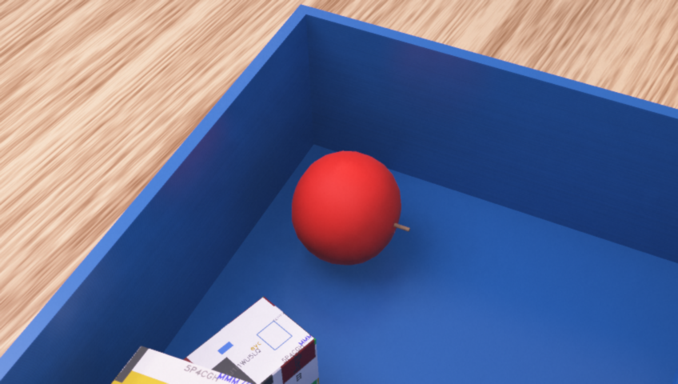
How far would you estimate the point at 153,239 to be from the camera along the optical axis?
556 mm

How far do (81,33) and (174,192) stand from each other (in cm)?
33.1

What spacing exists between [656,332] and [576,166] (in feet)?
0.372

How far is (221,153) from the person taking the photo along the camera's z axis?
60.0cm

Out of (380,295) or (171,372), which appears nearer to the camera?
(171,372)

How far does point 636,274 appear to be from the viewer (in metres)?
0.644

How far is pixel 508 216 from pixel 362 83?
0.440ft

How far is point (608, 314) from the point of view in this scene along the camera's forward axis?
24.55 inches

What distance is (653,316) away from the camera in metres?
0.622

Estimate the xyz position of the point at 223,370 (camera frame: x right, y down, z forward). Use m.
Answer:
(-0.062, 0.096, 0.540)

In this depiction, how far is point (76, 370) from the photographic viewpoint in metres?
0.524

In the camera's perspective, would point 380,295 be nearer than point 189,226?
No

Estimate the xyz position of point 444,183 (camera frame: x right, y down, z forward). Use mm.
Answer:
(74, -6, 699)

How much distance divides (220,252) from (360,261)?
91 millimetres

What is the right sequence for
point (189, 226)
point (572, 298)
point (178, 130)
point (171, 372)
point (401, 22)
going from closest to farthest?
point (171, 372), point (189, 226), point (572, 298), point (178, 130), point (401, 22)

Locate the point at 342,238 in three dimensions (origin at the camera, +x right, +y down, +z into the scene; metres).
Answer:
(0.002, 0.028, 0.610)

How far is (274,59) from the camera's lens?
62.8 centimetres

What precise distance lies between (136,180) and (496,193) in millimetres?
256

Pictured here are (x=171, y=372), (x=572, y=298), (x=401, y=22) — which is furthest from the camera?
(x=401, y=22)

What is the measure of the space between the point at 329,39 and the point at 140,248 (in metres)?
0.198

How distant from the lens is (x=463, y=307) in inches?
24.81

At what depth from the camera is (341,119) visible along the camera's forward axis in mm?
703

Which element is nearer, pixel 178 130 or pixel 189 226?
pixel 189 226
